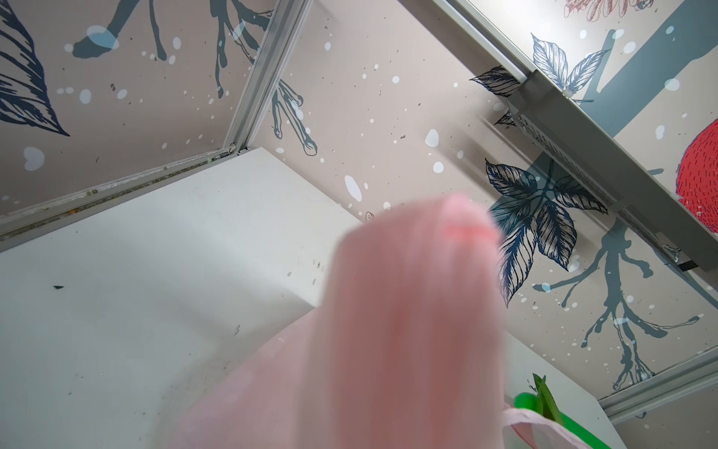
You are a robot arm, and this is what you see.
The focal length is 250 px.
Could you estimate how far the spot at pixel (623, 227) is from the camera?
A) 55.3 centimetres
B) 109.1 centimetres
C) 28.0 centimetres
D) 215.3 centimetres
A
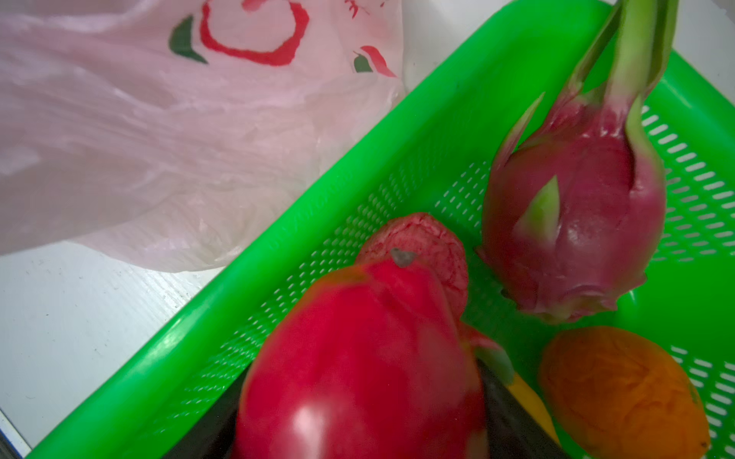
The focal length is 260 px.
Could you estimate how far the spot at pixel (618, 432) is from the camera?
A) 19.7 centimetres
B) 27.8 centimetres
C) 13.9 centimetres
C
